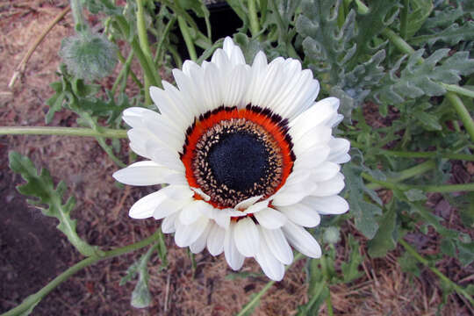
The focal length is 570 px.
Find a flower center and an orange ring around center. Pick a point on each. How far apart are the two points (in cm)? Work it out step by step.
Flower center: pixel (237, 154), depth ≈ 21.9 cm
Orange ring around center: pixel (229, 116), depth ≈ 22.2 cm
Offset across the image ≈ 1.5 cm
Depth offset = 22.2 - 21.9 = 0.3 cm
Straight-line distance = √(offset across the image² + depth offset²) = √(1.5² + 0.3²) = 1.5 cm
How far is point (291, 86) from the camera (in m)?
0.201
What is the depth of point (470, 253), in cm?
25.2
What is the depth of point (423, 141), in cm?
29.8
